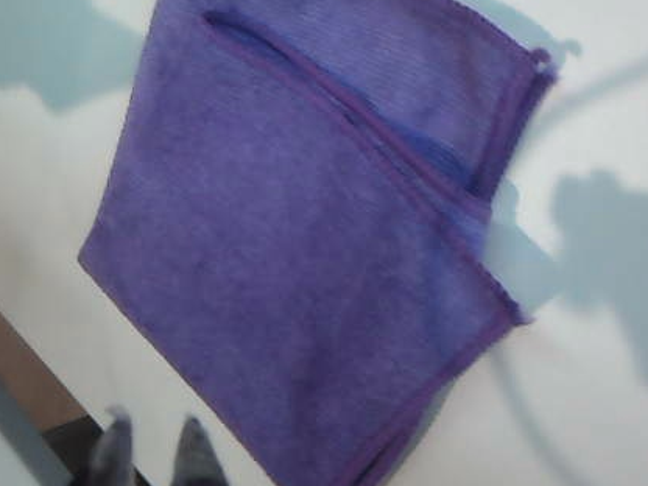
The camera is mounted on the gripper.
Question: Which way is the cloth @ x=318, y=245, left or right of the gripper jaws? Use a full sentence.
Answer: To reach the cloth, the hand has to go right.

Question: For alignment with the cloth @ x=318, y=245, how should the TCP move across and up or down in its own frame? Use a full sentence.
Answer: The in-plane displacement from the gripper axis to the cloth @ x=318, y=245 amounts to 38 mm right and 71 mm down.

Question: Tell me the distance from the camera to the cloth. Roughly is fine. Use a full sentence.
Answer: The cloth sits 238 mm from the camera.

